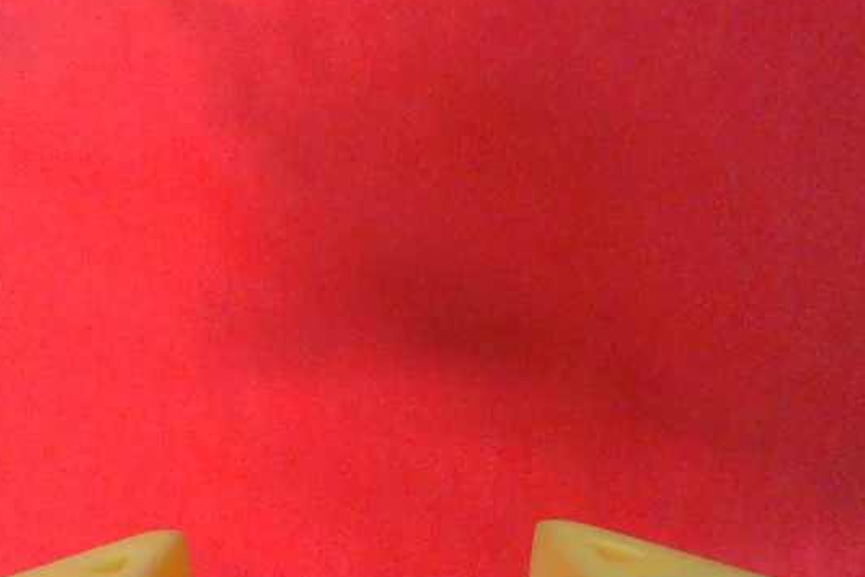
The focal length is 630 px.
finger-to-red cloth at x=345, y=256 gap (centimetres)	6.9
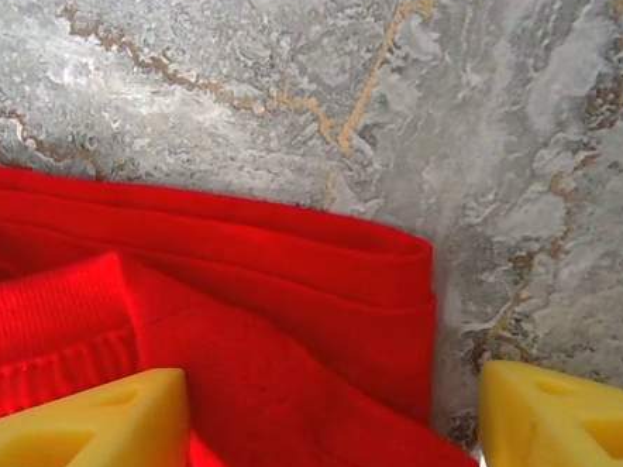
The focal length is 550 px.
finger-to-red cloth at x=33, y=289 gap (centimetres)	5.8
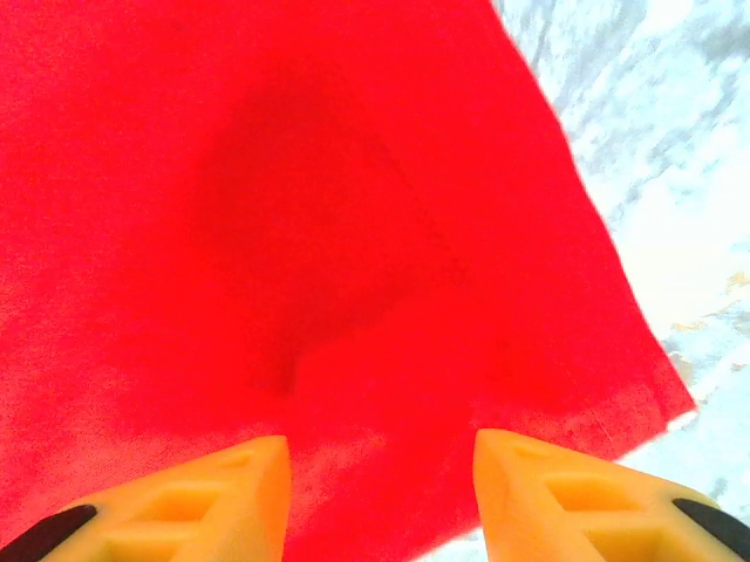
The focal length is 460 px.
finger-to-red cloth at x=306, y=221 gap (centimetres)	5.2
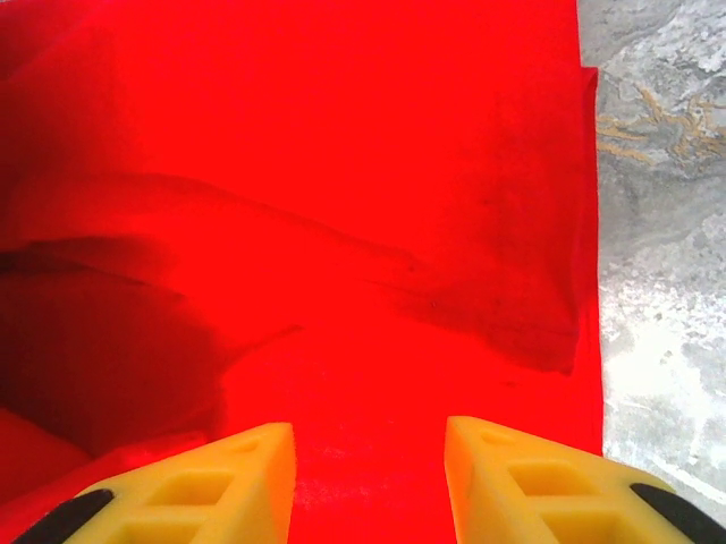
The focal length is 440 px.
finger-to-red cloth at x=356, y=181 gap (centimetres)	7.7
